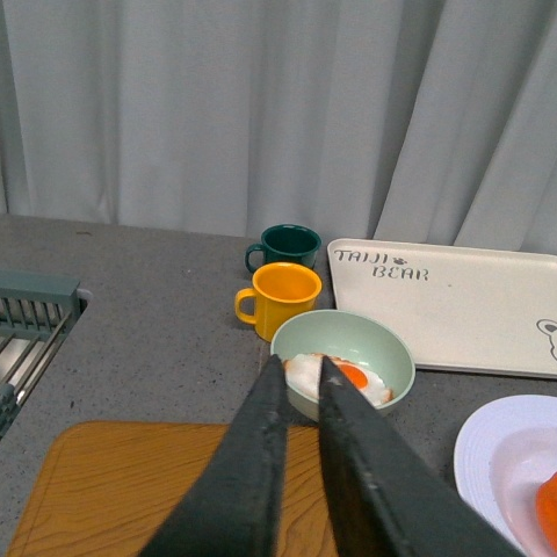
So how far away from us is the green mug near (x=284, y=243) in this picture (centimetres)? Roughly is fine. 61 centimetres
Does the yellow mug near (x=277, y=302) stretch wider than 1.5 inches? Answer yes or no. yes
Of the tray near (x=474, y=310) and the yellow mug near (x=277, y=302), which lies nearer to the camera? the yellow mug
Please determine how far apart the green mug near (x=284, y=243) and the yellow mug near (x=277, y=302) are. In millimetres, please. 157 millimetres
